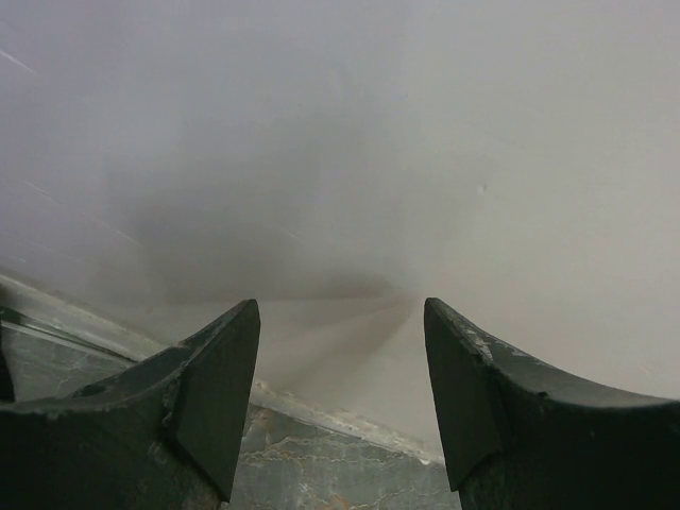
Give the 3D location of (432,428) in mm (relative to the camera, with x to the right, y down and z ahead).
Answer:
(56, 114, 270)

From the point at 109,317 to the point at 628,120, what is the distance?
0.23 meters

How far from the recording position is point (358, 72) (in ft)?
0.32

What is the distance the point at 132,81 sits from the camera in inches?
4.26

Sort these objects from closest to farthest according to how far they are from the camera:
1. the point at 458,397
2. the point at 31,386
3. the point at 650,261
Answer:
the point at 458,397 < the point at 650,261 < the point at 31,386

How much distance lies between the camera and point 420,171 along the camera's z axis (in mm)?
118

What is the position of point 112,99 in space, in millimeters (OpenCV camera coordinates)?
(-65, -43, 113)

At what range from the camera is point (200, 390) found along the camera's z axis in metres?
0.09

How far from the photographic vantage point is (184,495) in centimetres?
7.9

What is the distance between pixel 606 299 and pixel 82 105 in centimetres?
18.2

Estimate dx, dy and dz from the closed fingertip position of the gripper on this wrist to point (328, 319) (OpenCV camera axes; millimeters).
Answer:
(-5, 9, 34)

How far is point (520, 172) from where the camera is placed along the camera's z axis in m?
0.11

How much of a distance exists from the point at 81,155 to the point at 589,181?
0.15 metres

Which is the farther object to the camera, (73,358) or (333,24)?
(73,358)

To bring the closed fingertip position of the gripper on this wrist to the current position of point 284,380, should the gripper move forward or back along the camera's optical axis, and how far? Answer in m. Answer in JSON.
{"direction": "forward", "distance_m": 0.090}

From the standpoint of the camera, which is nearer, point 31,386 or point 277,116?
point 277,116

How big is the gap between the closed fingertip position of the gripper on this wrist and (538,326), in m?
0.08

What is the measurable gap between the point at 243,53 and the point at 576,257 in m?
0.12

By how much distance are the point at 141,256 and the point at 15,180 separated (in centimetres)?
4.8

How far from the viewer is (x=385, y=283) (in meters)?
0.16

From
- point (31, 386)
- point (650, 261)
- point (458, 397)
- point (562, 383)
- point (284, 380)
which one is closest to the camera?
point (562, 383)

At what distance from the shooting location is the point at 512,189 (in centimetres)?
11.8

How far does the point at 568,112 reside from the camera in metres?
0.10

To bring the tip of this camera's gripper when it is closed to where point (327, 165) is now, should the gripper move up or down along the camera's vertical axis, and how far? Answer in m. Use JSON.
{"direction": "up", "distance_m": 0.045}

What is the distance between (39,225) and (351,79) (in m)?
0.14

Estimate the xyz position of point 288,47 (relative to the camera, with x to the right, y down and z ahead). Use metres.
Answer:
(-0.014, -0.048, 0.096)

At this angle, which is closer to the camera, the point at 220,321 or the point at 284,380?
the point at 220,321
